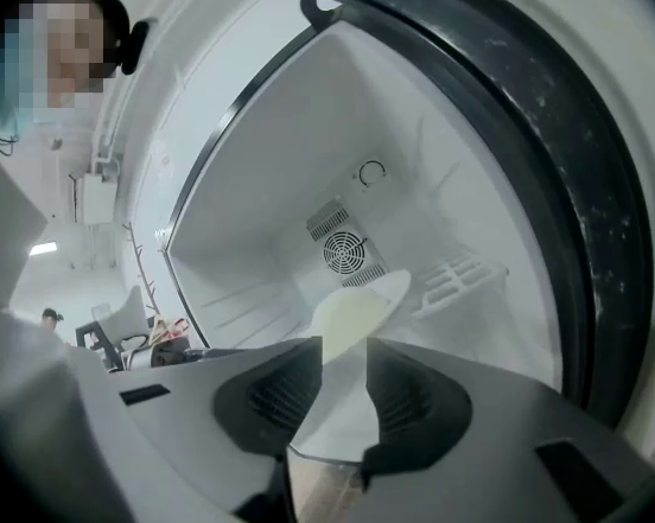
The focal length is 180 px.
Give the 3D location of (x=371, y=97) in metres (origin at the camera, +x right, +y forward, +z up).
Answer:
(0.042, 0.135, 0.164)

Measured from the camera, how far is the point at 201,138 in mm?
702

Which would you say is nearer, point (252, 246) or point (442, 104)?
point (442, 104)

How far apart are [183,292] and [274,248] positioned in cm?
20.8

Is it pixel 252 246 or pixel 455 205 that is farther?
pixel 252 246

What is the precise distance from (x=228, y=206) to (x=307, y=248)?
0.572 feet

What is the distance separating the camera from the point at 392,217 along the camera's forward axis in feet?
0.92

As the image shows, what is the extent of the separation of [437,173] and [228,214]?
0.898 ft

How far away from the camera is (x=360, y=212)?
0.994ft

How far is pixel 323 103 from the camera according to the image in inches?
5.84

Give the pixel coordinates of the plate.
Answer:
(354, 311)

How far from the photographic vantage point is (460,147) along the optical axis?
0.07 m

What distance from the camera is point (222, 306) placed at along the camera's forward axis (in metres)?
0.28

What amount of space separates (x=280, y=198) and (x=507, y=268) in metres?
0.31

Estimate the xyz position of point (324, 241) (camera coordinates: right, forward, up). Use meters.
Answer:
(-0.006, 0.346, 0.039)

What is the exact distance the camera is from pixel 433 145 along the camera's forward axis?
103mm

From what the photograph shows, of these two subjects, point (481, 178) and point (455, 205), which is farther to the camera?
point (455, 205)

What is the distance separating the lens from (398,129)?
14.5 centimetres
